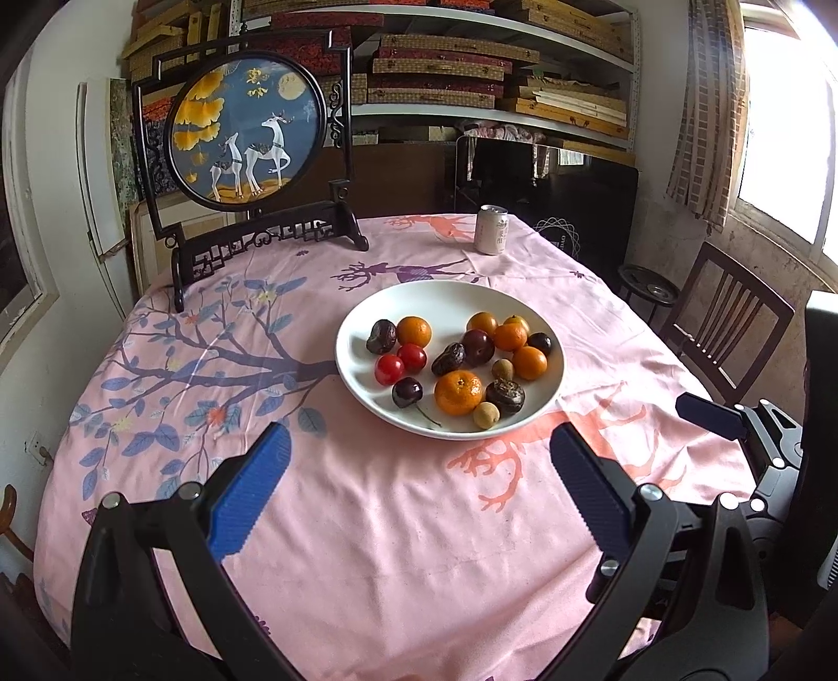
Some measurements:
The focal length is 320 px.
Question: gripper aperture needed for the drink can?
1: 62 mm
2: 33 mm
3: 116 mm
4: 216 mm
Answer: 1

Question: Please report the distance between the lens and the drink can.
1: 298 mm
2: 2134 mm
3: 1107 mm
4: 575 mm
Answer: 4

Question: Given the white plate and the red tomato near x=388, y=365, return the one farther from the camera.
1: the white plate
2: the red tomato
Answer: 1

